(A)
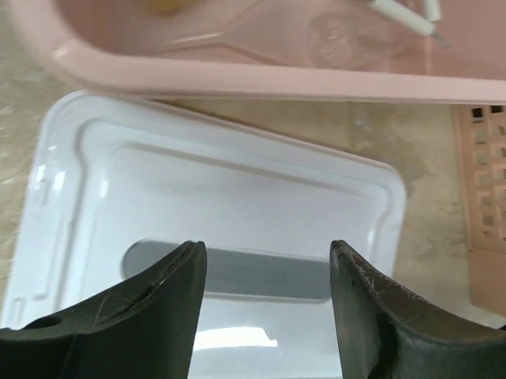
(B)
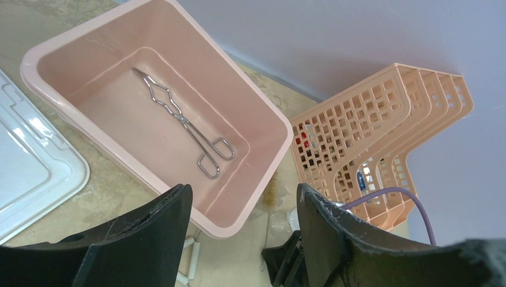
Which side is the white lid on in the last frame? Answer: Left
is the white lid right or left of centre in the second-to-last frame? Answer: Left
